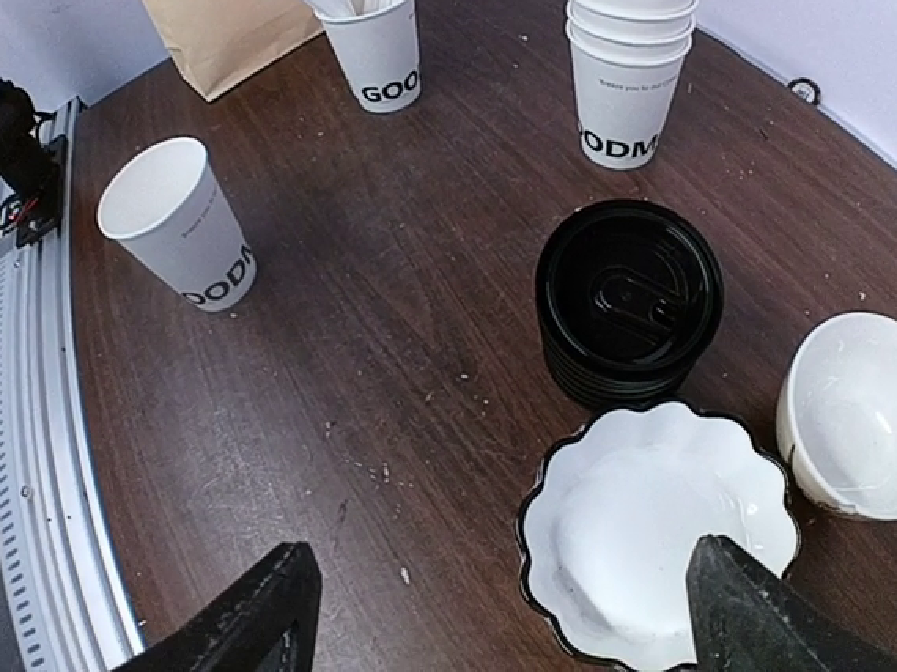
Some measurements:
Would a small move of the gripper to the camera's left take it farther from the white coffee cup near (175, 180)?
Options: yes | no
no
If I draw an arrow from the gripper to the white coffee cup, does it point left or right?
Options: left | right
left
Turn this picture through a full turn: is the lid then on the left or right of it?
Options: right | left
right
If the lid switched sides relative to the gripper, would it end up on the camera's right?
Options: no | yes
no
